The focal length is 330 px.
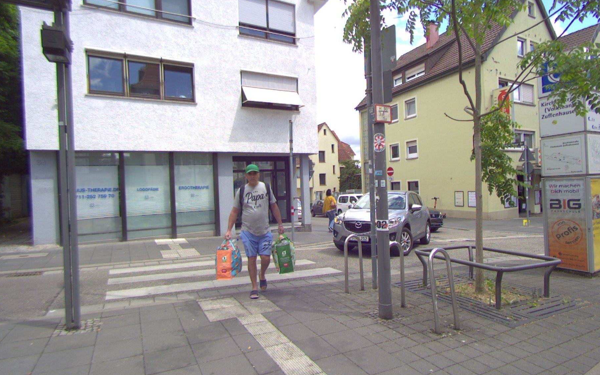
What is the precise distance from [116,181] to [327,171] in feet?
118

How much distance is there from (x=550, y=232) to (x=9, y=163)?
674 inches

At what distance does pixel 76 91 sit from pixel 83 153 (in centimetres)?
167

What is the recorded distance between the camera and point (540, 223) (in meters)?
6.47

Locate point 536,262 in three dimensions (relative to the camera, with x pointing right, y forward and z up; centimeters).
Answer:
(494, 679, -150)

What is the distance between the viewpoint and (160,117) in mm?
10059

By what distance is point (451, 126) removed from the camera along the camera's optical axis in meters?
20.1

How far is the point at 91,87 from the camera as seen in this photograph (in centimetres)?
929

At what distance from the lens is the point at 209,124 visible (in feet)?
35.2

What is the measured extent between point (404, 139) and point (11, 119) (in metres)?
21.9

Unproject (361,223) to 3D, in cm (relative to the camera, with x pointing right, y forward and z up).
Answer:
(151, 796, -84)

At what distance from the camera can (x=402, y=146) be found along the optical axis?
948 inches

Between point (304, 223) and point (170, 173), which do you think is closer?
point (170, 173)

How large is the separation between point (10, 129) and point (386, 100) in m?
12.7

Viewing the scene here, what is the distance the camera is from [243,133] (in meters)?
11.3

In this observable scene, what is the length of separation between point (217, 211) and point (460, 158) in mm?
15317

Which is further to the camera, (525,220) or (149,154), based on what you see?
(525,220)

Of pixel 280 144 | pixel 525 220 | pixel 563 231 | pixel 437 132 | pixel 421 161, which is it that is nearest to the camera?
pixel 563 231

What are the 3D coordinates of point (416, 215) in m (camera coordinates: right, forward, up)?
(3.25, 9.10, -0.75)

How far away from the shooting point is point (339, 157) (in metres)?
46.1

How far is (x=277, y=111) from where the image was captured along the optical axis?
39.2ft

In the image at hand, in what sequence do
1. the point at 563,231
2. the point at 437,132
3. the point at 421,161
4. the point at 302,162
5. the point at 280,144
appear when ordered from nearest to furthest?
the point at 563,231 < the point at 280,144 < the point at 302,162 < the point at 437,132 < the point at 421,161

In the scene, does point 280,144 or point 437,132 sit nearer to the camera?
point 280,144
